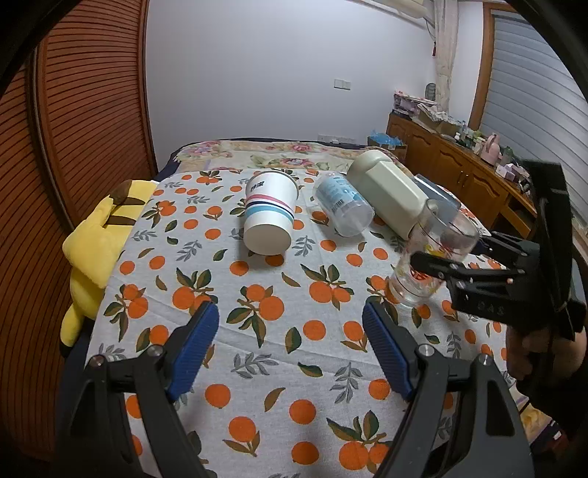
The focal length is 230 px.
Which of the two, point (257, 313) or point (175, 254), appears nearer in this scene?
point (257, 313)

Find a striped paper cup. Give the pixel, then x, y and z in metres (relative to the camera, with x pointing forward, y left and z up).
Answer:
[270, 217], at (0.231, 0.021, 0.028)

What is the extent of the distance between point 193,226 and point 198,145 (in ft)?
3.696

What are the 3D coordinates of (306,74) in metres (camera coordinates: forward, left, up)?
(1.563, -0.131, 1.479)

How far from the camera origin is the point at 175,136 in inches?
68.28

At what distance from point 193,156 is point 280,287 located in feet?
3.493

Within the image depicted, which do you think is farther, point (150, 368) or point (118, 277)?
point (118, 277)

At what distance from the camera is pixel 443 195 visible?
1.013ft

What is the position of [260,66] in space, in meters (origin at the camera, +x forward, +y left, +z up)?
(1.454, 0.257, 1.487)

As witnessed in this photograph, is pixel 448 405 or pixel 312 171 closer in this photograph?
pixel 448 405

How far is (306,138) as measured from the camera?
2.019 m

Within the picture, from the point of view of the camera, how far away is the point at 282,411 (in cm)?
13.6

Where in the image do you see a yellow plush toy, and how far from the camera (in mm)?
[96, 250], 308 mm

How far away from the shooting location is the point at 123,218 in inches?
16.31

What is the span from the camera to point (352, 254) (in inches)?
10.60

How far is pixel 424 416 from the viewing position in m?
0.042

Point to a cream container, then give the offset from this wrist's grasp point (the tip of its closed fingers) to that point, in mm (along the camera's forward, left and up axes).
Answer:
[389,191], offset (157, -136, 108)

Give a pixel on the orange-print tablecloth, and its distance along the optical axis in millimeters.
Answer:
[279,331], 188 millimeters

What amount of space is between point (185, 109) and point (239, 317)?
2070mm

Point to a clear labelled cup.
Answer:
[341, 204]

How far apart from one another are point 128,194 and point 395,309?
59.7 centimetres

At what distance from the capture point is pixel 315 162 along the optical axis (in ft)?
3.662
